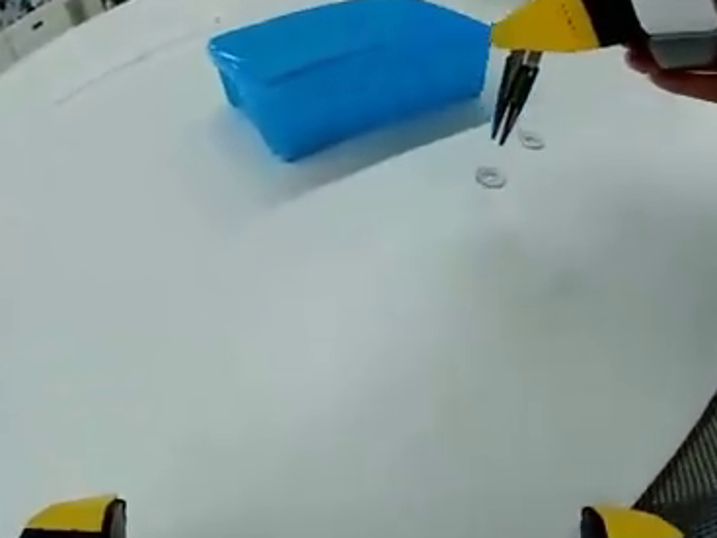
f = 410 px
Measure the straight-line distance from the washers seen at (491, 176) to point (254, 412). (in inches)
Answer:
Approximately 7 inches.
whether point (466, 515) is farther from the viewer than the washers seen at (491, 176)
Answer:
No.
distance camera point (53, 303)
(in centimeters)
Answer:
Approximately 18 centimeters.
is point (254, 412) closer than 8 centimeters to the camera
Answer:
No.
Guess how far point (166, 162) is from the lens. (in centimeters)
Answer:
Approximately 24 centimeters.
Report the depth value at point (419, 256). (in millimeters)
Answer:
Approximately 183 millimeters.
